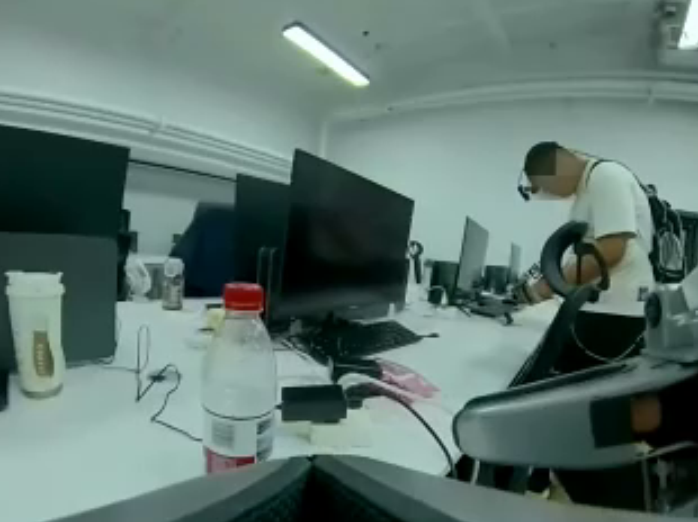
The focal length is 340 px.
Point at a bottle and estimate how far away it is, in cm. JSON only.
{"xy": [237, 392], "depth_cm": 26.2}
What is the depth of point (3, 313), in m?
0.469
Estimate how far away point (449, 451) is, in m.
0.453
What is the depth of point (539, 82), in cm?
269.9
